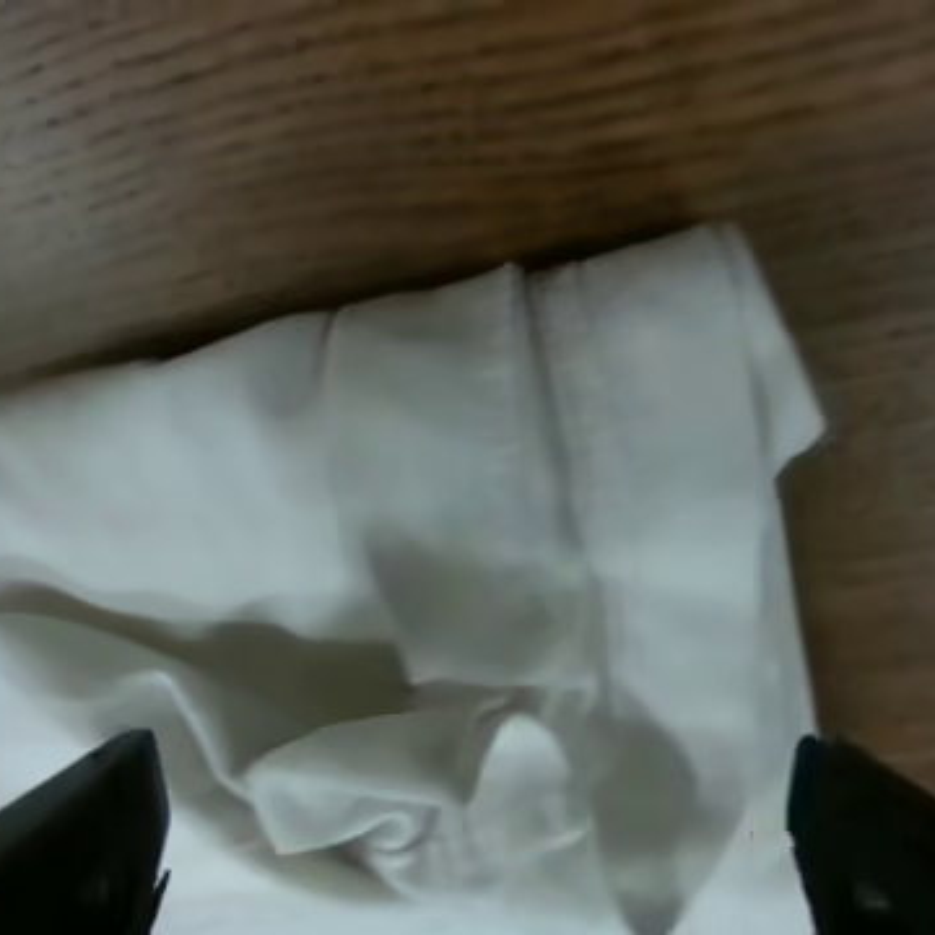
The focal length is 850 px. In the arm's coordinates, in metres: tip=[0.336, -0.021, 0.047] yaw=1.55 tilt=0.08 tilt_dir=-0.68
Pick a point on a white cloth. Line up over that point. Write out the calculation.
White cloth: pixel (367, 546)
Going straight down, the gripper lands at: (509, 556)
Error right in the image: about -0.023 m
Error up in the image: about 0.001 m
Image right, in the arm's axes = (cos(yaw), sin(yaw)) = (cos(1.55), sin(1.55)) = (0.021, 1.000)
Image up, in the arm's axes = (-sin(yaw), cos(yaw)) = (-1.000, 0.021)
Move = error right * image right + error up * image up = -0.023 * (0.021, 1.000) + 0.001 * (-1.000, 0.021) = (-0.001, -0.023) m
New position = tip + move = (0.336, -0.021) + (-0.001, -0.023) = (0.335, -0.044) m
Distance to move = sqrt((-0.001)^2 + (-0.023)^2) = 0.023 m
Lined up before the move (within 0.02 m)? 0.023 >= 0.02, so no
